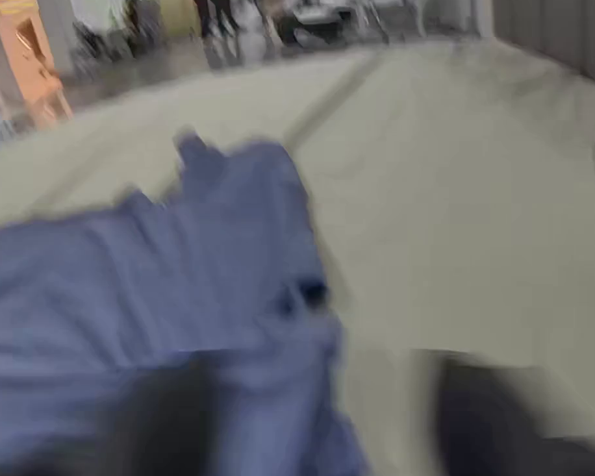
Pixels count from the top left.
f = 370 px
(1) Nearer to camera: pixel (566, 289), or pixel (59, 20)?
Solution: pixel (566, 289)
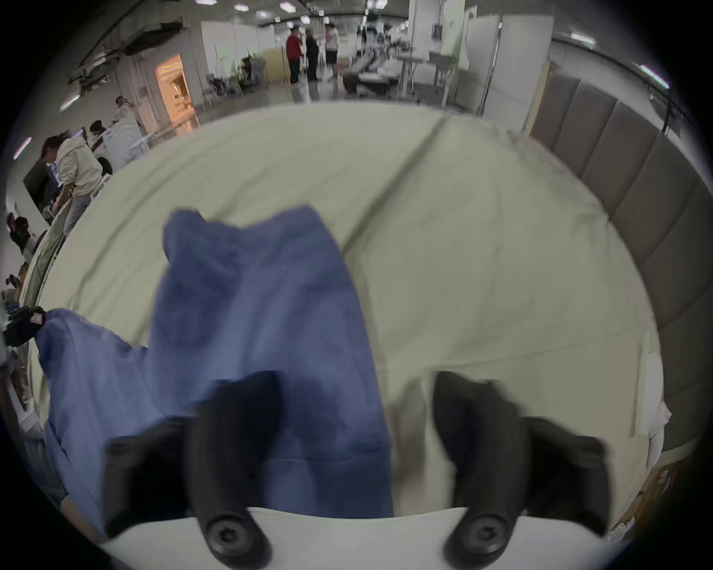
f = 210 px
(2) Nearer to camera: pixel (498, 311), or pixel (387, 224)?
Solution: pixel (498, 311)
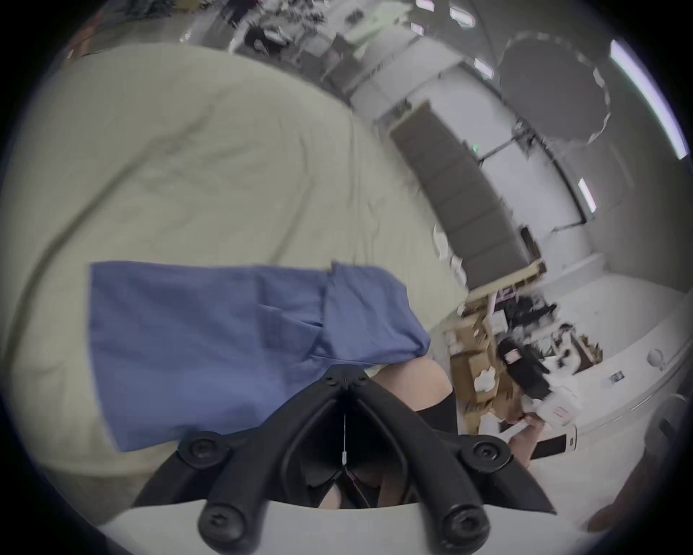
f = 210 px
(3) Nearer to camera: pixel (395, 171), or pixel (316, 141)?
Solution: pixel (316, 141)
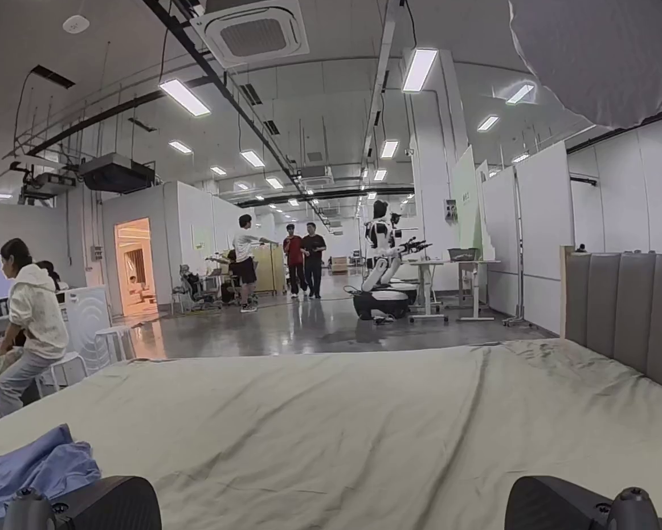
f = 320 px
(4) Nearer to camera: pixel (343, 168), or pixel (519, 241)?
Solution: pixel (519, 241)
